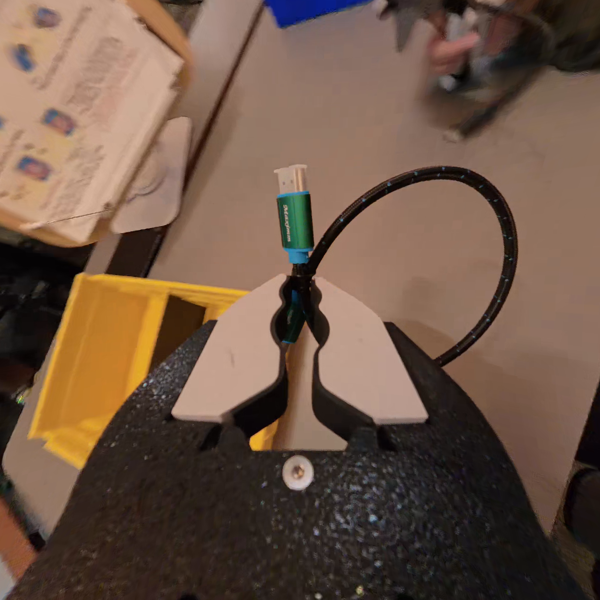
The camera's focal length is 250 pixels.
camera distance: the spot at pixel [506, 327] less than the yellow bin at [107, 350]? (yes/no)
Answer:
Yes.
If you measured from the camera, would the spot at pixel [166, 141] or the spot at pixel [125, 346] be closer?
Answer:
The spot at pixel [125, 346].
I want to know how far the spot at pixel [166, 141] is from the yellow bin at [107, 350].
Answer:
40.1 cm.
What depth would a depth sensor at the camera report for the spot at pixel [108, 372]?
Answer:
38.2 cm.
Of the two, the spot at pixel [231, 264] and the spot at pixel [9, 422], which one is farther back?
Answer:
The spot at pixel [9, 422].
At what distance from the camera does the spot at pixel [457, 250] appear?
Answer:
27.9 cm.
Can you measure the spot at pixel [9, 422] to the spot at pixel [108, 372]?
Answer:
219.8 cm.
